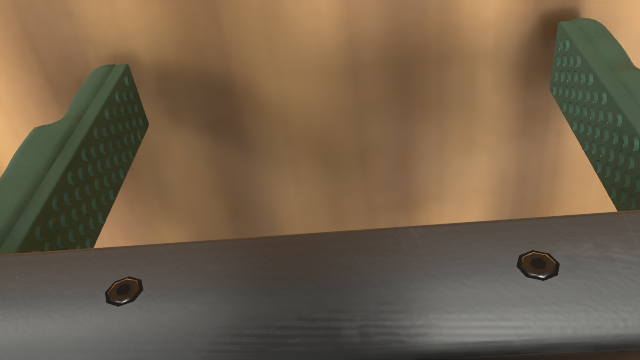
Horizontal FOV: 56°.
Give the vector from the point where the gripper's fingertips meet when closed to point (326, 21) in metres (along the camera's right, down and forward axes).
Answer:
(-0.004, -0.015, 0.001)

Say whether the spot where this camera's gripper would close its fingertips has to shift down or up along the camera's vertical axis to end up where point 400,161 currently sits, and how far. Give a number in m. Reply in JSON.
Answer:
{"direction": "down", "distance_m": 0.022}

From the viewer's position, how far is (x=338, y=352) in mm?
65

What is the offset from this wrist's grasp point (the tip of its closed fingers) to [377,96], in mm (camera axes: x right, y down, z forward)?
(11, 3, 14)

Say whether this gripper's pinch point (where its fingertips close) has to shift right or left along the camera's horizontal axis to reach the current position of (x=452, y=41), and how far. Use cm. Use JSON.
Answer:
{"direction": "right", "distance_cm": 3.1}

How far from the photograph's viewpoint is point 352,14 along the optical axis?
161 mm

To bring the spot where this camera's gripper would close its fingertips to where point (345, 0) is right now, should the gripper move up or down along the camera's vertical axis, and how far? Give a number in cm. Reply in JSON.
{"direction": "up", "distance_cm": 1.9}

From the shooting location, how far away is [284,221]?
207mm

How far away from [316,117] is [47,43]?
7.9 centimetres

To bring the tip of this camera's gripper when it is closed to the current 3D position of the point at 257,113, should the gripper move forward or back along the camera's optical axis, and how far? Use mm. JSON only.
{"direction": "forward", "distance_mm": 19}

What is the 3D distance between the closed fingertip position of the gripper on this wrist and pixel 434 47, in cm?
2.8

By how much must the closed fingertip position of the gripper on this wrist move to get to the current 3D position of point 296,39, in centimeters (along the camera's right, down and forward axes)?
(-1.2, -1.1, 0.4)

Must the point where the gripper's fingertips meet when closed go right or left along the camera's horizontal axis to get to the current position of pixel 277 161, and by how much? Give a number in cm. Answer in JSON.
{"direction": "left", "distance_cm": 1.9}

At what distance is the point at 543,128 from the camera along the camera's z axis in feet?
0.594

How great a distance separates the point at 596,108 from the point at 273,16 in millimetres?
84

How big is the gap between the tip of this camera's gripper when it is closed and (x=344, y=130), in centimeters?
2.6

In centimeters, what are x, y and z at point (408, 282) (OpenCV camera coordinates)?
(1.0, 1.2, 7.1)

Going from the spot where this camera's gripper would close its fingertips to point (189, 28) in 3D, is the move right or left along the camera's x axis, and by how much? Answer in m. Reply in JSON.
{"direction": "left", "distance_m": 0.041}

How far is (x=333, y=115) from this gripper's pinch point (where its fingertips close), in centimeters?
2.1

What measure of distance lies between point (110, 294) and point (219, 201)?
128mm
